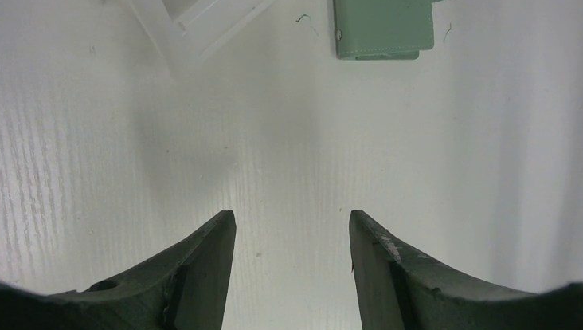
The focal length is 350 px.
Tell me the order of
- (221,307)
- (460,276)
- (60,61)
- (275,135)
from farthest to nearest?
(275,135)
(60,61)
(221,307)
(460,276)

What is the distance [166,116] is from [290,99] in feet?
0.26

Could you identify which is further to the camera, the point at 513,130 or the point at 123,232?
the point at 513,130

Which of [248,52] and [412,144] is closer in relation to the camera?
[248,52]

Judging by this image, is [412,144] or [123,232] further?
[412,144]

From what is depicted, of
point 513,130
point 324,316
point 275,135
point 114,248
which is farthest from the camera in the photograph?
point 513,130

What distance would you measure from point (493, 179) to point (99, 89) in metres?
0.34

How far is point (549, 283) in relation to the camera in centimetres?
41.8

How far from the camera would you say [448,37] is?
28.3 cm

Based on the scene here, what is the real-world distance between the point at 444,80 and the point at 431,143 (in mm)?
54

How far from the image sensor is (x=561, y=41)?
1.165ft

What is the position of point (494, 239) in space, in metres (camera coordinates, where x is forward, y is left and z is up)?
(0.352, -0.212, -0.078)

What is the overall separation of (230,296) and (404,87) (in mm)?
202

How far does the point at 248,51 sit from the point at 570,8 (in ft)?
1.17

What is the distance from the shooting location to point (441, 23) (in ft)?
0.91

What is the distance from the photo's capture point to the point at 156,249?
203 mm

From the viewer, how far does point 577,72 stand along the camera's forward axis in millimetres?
376

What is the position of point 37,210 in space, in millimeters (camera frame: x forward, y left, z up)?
(175, 129, -23)

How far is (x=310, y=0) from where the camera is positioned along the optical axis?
226 millimetres

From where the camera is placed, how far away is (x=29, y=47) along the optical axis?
0.17m

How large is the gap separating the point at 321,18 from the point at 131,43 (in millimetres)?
119

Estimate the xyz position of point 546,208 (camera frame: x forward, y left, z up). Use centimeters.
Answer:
(38.9, -29.5, -5.0)

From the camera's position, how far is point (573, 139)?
392 mm
